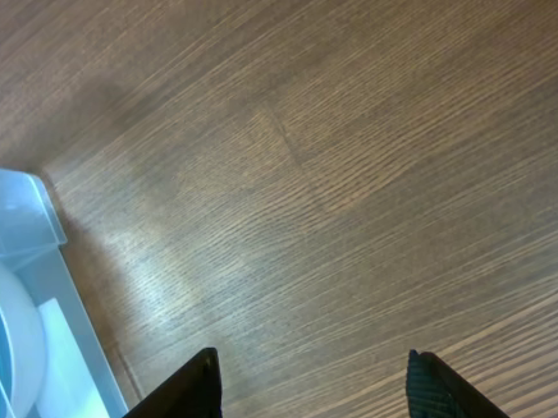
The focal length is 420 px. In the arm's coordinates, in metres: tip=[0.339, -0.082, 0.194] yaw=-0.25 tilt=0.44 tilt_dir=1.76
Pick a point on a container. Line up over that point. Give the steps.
Container: at (19, 389)
Going straight down, the gripper lands at: (383, 254)
Gap right in the image ≈ -0.263 m
Gap up in the image ≈ -0.102 m
Image right, in the arm's axes = (cos(yaw), sin(yaw)) = (cos(-0.25), sin(-0.25)) = (0.969, -0.247)
Image up, in the arm's axes = (-sin(yaw), cos(yaw)) = (0.247, 0.969)
Move = gap right * image right + gap up * image up = -0.263 * (0.969, -0.247) + (-0.102) * (0.247, 0.969) = (-0.280, -0.034) m
New position = tip + move = (0.339, -0.082) + (-0.280, -0.034) = (0.059, -0.116) m
Length of the move = sqrt((-0.280)^2 + (-0.034)^2) = 0.282 m
Lined up before the move (within 0.02 m)? 0.282 >= 0.02, so no
